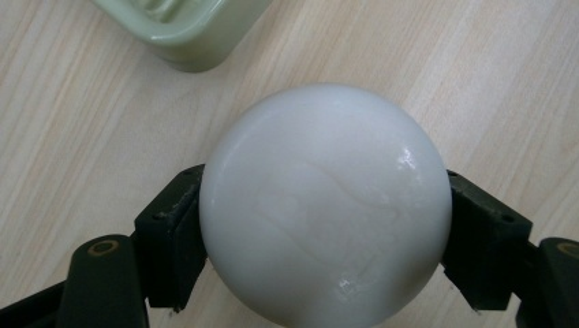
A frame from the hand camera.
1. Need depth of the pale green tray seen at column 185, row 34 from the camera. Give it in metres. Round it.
0.11 metres
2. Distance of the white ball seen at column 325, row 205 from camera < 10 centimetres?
yes
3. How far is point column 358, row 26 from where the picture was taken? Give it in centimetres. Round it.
13 centimetres
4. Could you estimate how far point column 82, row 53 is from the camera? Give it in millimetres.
135 millimetres
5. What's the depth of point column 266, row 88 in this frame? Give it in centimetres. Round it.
14 centimetres
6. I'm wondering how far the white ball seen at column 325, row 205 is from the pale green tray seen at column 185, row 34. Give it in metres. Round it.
0.08 metres
